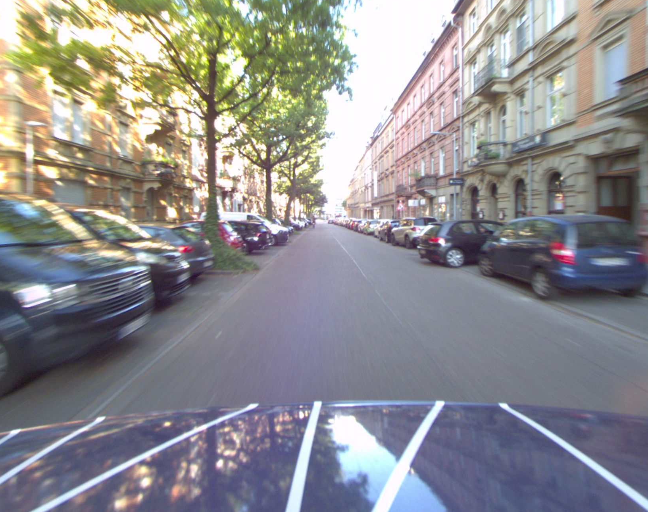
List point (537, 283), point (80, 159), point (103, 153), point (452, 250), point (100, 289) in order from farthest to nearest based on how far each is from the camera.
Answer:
point (103, 153)
point (80, 159)
point (452, 250)
point (537, 283)
point (100, 289)

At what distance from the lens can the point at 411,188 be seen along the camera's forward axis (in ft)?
124

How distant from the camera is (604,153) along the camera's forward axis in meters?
11.9

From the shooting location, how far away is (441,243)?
11.1 m

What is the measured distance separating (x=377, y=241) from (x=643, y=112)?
16899mm

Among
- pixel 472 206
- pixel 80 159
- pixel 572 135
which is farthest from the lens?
pixel 472 206

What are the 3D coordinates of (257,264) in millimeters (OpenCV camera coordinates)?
(-2365, 269, 12908)

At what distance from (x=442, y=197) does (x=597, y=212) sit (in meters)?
15.6

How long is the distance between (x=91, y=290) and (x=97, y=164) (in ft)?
51.4

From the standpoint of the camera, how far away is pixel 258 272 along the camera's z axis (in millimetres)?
11063

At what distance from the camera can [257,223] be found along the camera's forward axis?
1788cm

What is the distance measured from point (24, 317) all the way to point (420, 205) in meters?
34.4

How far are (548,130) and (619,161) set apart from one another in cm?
364

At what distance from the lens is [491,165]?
715 inches

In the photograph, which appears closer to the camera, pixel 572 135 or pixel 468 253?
pixel 468 253

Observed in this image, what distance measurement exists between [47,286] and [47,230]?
69.6 inches

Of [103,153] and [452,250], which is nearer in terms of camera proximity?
[452,250]

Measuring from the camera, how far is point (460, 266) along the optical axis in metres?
11.2

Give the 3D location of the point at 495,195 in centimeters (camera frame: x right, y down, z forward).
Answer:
(986, -356, 2063)

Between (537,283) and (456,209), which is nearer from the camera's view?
(537,283)

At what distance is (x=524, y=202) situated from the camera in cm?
1758

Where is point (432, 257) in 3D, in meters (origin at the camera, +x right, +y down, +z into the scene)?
(3.36, -0.01, 11.33)

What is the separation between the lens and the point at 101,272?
4033mm
